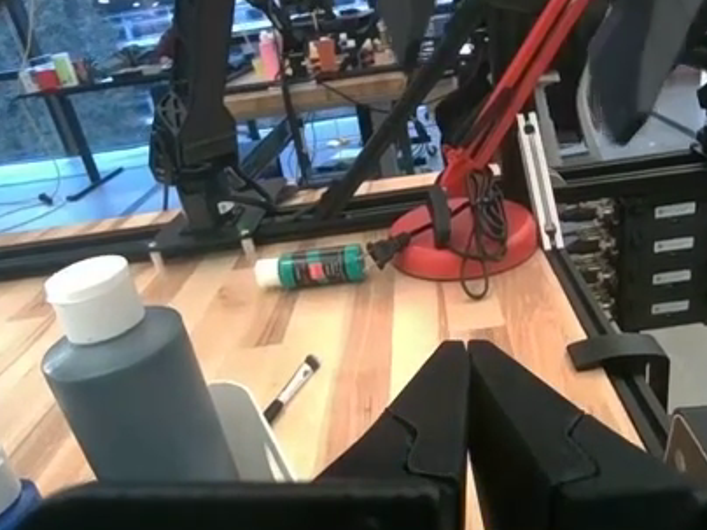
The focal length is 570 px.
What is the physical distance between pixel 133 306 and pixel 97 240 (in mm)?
593

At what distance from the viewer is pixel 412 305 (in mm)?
481

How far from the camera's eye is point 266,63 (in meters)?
2.07

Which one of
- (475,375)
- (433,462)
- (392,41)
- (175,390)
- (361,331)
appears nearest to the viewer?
(433,462)

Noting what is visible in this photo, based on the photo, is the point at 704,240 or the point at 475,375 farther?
the point at 704,240

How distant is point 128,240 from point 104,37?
4.32 m

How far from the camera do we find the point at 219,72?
1.900 feet

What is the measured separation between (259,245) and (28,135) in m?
4.81

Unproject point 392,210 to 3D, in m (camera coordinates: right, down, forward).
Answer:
(0.046, -0.061, 0.640)

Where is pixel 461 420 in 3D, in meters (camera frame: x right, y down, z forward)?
(0.014, 0.020, 0.071)

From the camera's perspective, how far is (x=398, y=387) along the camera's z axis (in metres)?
0.38

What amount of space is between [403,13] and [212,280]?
0.51 metres

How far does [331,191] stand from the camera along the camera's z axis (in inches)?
25.33

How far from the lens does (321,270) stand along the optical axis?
0.53 metres

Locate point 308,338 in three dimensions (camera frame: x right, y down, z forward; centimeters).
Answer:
(-3.4, 5.9, 46.7)

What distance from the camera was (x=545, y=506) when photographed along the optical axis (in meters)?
0.06

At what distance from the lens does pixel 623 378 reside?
1.128 feet

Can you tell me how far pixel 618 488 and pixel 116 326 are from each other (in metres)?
0.19

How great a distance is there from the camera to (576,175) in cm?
63.3

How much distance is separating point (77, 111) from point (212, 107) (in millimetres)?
4587

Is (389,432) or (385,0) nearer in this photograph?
(389,432)

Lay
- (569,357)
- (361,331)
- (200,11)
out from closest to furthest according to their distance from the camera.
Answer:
(569,357), (361,331), (200,11)

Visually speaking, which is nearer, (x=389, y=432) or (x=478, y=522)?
(x=389, y=432)
